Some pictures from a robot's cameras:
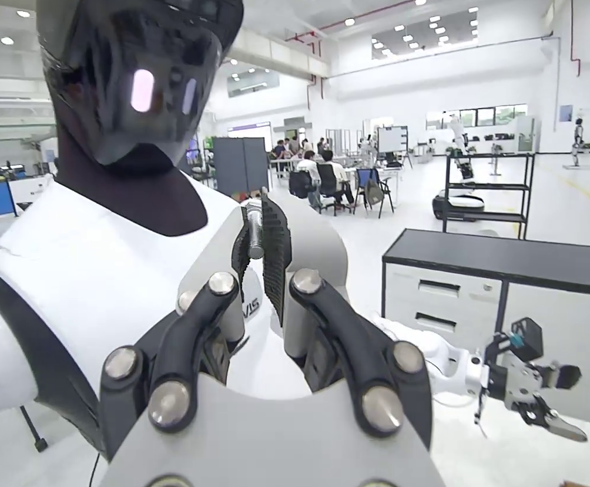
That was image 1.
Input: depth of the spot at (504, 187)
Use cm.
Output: The spot at (504, 187) is at a depth of 283.4 centimetres.
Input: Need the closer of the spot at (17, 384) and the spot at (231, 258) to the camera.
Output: Looking at the spot at (17, 384) and the spot at (231, 258), the camera sits closer to the spot at (231, 258).
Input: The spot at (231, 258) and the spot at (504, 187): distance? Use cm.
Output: The distance separating the spot at (231, 258) and the spot at (504, 187) is roughly 352.4 centimetres.
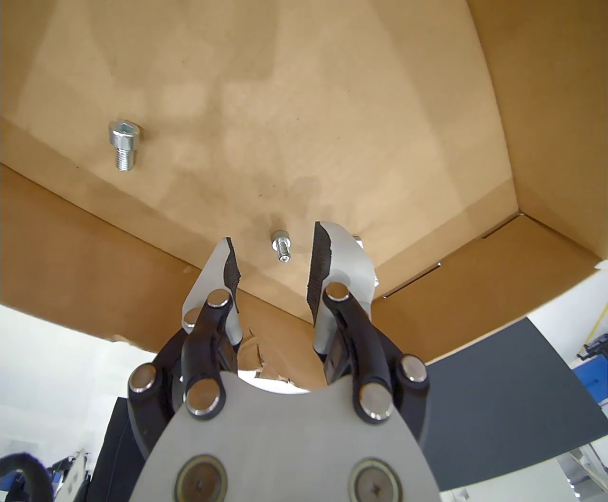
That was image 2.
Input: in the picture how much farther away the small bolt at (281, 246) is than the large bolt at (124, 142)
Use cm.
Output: Relative to the large bolt at (124, 142), the small bolt at (281, 246) is further back by 4.9 centimetres.
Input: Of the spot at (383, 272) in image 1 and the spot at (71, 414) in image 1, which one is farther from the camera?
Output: From the camera's viewpoint, the farther of the spot at (71, 414) in image 1 and the spot at (383, 272) in image 1 is the spot at (383, 272) in image 1.
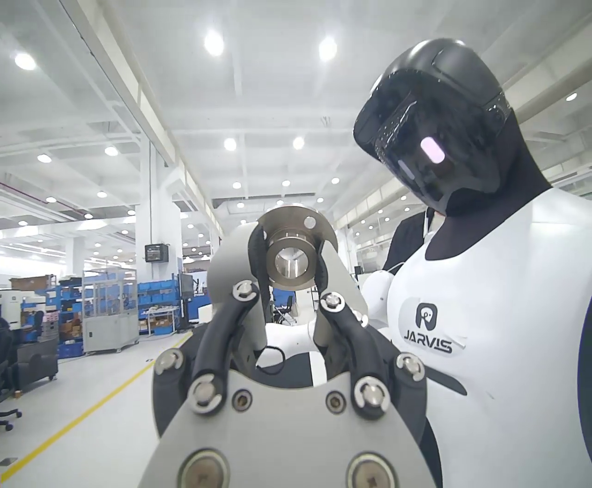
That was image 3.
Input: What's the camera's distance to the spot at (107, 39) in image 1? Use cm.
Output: From where the picture was taken, the spot at (107, 39) in image 1 is about 19.4 centimetres away.
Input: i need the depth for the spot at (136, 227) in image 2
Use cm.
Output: The spot at (136, 227) in image 2 is at a depth of 13.3 centimetres.
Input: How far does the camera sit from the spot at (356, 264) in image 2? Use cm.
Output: The picture puts the spot at (356, 264) in image 2 at a depth of 9.8 centimetres.
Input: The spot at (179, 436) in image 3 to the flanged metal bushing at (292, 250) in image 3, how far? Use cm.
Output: The distance from the spot at (179, 436) in image 3 to the flanged metal bushing at (292, 250) in image 3 is 10.1 centimetres.
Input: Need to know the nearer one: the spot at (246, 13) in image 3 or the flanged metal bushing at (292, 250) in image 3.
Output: Between the spot at (246, 13) in image 3 and the flanged metal bushing at (292, 250) in image 3, the one more in the foreground is the flanged metal bushing at (292, 250) in image 3.
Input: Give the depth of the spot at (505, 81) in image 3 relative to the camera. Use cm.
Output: Measured from the camera, the spot at (505, 81) in image 3 is 457.6 centimetres away.
